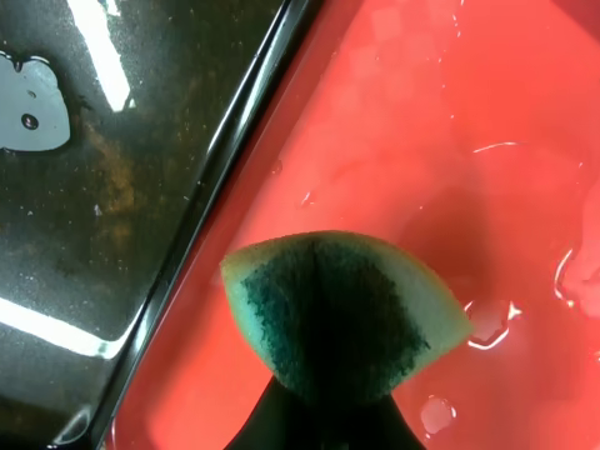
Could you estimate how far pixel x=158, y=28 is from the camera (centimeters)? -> 16
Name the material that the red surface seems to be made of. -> Shiny plastic
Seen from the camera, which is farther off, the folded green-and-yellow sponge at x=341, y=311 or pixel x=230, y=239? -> pixel x=230, y=239
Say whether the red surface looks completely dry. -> No, it's wet
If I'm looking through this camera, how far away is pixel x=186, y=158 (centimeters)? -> 17
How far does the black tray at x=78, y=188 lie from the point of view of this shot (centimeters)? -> 17
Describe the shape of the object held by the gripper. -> Fan-like wedge
